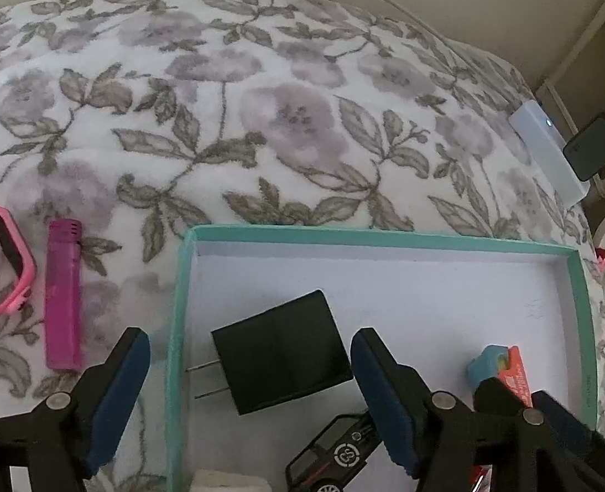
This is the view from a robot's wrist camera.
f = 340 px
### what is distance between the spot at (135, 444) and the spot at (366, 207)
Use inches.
7.3

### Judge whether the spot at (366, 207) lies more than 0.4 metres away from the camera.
Nope

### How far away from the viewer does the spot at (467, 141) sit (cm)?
26.2

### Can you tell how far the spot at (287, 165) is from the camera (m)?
0.205

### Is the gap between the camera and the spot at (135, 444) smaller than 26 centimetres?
Yep

